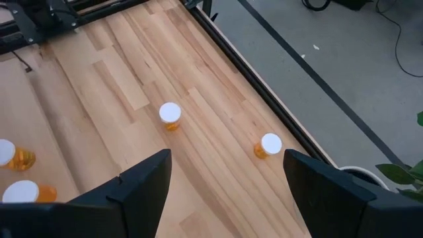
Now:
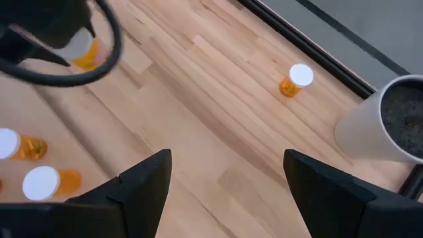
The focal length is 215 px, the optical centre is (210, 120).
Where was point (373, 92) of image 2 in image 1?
hidden
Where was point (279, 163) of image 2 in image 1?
[239, 217]
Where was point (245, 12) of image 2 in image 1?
[239, 77]
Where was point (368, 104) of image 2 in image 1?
hidden
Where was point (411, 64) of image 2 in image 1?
[391, 141]
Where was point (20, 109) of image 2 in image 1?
[22, 121]
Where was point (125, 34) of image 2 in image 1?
[131, 73]
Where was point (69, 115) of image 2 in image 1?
[63, 133]
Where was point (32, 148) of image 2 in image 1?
[21, 159]
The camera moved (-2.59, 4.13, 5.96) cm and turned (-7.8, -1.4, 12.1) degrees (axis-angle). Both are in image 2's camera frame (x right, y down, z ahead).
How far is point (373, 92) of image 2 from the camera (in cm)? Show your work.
Same point in image 1: hidden, so can't triangulate
Estimated depth: about 44.1 cm
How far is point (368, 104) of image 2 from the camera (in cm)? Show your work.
Same point in image 1: hidden, so can't triangulate
Estimated depth: about 33.4 cm
